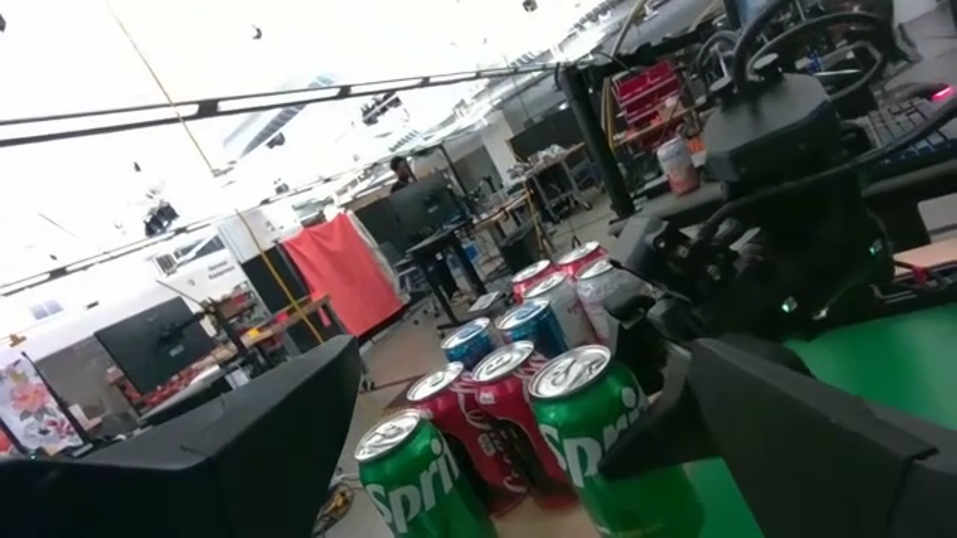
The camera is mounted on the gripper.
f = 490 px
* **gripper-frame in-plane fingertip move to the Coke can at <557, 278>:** right: 6.7 cm and down: 12.4 cm
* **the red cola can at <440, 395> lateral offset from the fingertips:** left: 4.5 cm
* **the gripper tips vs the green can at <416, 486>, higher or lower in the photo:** higher
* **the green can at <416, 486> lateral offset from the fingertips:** left: 5.5 cm
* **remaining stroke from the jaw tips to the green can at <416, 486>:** 15.9 cm
